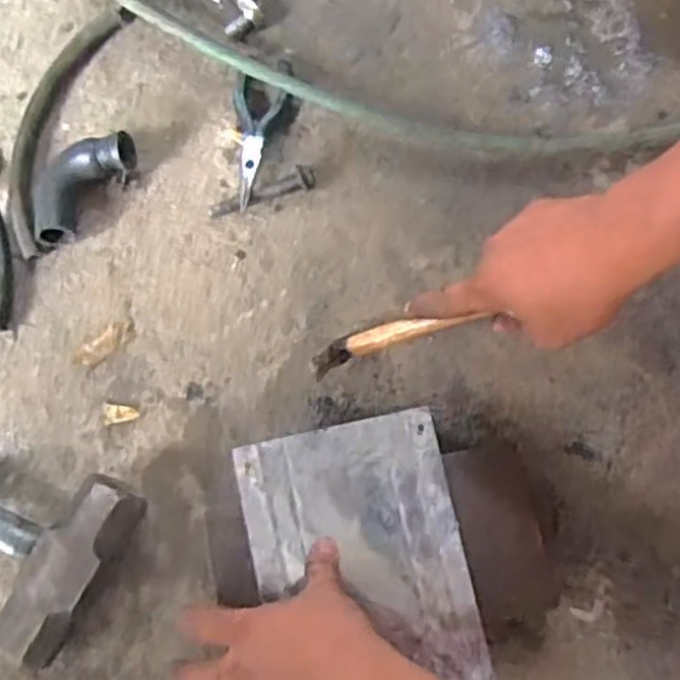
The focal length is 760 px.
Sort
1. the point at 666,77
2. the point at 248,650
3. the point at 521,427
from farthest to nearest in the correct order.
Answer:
the point at 666,77 → the point at 521,427 → the point at 248,650

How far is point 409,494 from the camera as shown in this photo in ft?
1.999

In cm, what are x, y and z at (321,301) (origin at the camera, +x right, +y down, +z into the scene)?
(-1.6, -3.5, 69.1)

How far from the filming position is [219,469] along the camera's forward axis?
675 mm

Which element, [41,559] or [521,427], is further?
[521,427]

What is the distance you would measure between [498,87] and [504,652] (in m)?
0.510

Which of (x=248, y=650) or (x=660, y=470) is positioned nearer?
(x=248, y=650)

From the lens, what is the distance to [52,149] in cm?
73.0

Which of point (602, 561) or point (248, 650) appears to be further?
point (602, 561)

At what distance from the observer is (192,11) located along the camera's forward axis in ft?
2.483

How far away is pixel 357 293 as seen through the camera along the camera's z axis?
2.257 feet

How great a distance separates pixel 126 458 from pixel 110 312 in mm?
133

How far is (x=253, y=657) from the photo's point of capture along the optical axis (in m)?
0.496

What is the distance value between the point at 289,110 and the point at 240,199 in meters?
0.104

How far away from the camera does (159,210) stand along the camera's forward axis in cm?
71.8

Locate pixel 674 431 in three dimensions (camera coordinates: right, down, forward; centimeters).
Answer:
(29.0, 7.9, 65.2)

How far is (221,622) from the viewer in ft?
1.717

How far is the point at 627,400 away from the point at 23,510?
0.528 m

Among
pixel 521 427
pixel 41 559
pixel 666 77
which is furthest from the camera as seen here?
pixel 666 77

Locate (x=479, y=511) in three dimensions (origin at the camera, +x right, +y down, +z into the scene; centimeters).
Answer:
(11.1, 13.7, 60.6)

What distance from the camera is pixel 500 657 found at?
613 millimetres

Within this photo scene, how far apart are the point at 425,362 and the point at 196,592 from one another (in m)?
0.278

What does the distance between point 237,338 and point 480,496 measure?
0.255m
